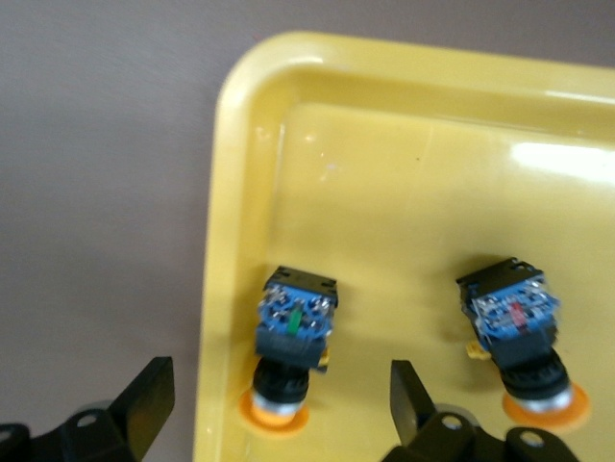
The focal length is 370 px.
The TCP must translate sideways to align with the yellow tray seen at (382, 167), by 5 cm to the right.
Projected onto the approach axis, the distance from the fingertips to the yellow tray comes to 3 cm.
